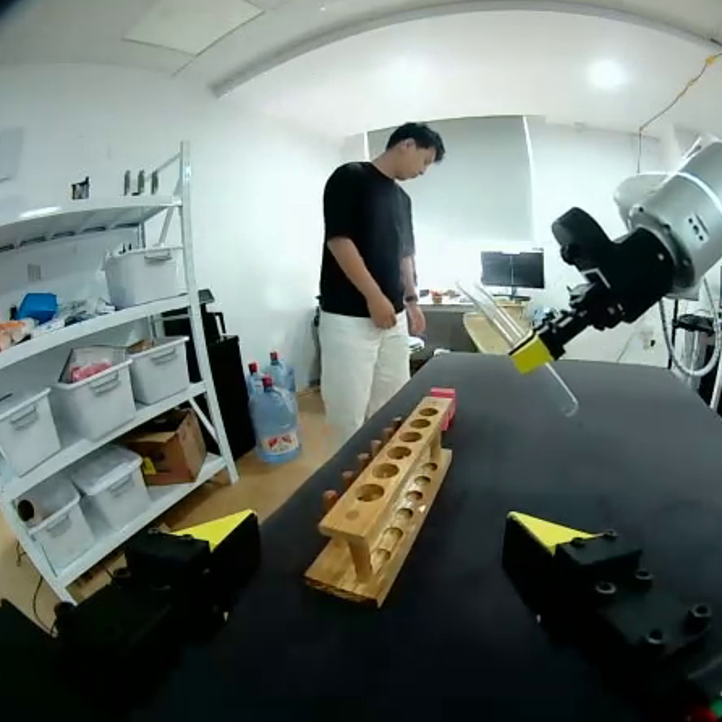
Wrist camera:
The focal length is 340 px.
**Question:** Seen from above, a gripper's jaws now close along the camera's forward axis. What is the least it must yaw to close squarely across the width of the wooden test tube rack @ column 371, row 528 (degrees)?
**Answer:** 63

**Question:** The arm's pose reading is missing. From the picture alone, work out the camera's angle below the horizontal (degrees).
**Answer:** 15

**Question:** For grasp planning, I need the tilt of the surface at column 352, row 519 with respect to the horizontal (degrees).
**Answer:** 2

